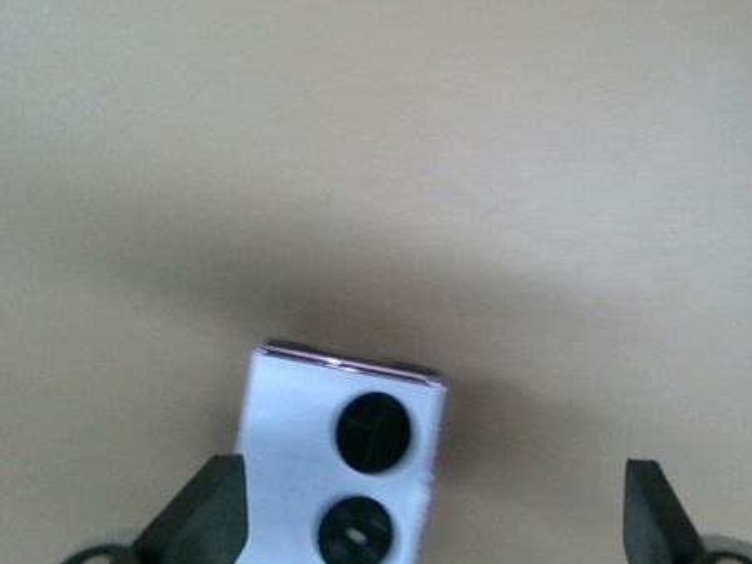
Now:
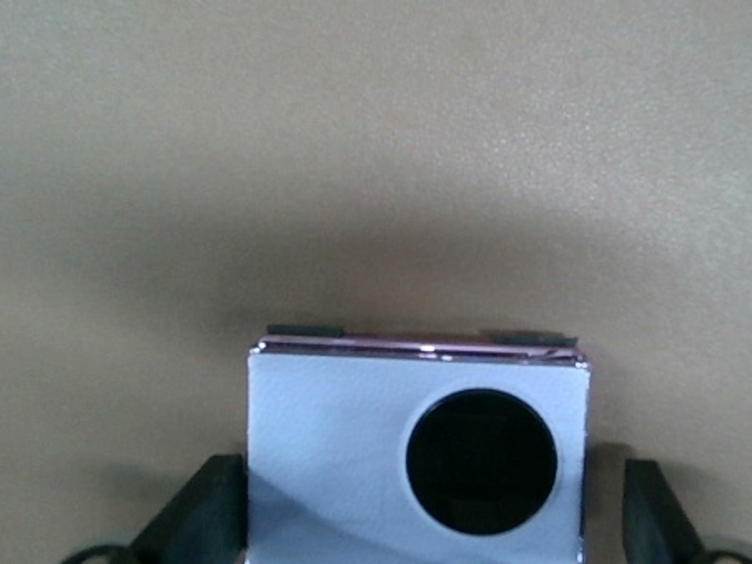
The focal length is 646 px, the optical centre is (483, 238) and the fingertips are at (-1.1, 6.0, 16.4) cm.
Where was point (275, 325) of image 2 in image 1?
[273, 338]
